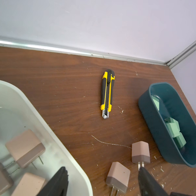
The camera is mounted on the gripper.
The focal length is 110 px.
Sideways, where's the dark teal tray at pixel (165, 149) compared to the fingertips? right: 18.3 centimetres
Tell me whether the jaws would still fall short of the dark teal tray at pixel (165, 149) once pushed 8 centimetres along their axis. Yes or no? yes
